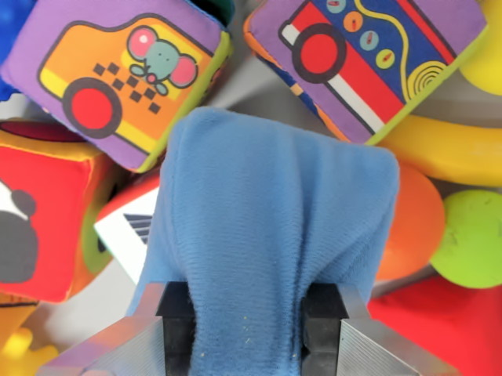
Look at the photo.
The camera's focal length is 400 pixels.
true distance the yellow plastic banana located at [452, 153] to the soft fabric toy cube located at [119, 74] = 18.0 cm.
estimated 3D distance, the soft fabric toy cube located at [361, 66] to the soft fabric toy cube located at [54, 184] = 15.1 cm.
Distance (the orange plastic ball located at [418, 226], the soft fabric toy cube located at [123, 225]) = 15.3 cm.
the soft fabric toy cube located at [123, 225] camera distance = 19.7 cm.
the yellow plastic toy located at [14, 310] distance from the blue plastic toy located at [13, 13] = 18.0 cm.
